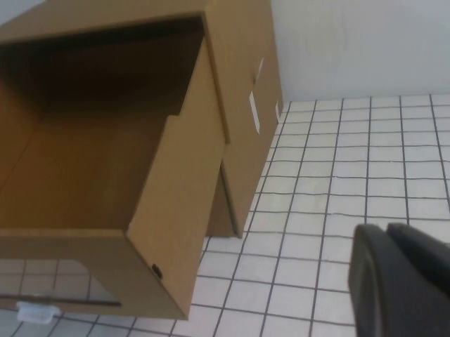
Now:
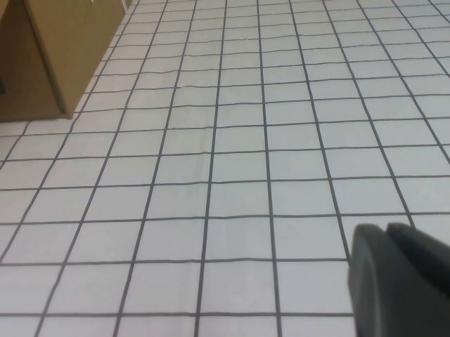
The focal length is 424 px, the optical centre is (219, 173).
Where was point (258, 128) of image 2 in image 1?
hidden
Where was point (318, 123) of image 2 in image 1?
out of view
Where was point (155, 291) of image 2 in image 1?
out of view
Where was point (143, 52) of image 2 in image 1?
[295, 169]
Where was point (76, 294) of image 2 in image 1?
out of view
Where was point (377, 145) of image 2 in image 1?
out of view
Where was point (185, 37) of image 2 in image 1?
[333, 154]
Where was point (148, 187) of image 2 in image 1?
[308, 322]
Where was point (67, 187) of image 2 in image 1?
[244, 310]
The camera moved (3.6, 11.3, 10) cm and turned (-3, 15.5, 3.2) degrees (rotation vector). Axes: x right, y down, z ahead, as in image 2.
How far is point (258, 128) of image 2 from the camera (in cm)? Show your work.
In image 1: hidden, so can't triangulate
Depth ≈ 39.4 cm
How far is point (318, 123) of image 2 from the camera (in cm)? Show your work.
In image 1: out of view, so can't triangulate
Depth ≈ 39.3 cm
